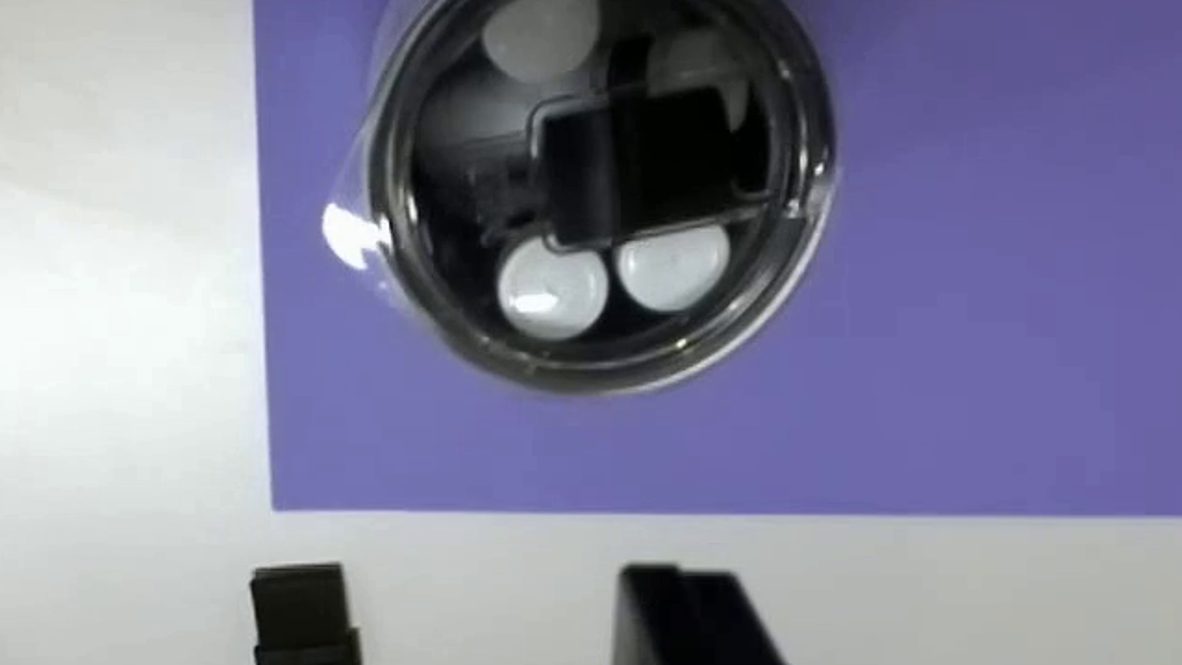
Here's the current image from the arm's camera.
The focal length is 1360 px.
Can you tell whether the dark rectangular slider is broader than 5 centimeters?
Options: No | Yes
No
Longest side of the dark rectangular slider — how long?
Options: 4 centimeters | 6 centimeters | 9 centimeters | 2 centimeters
4 centimeters
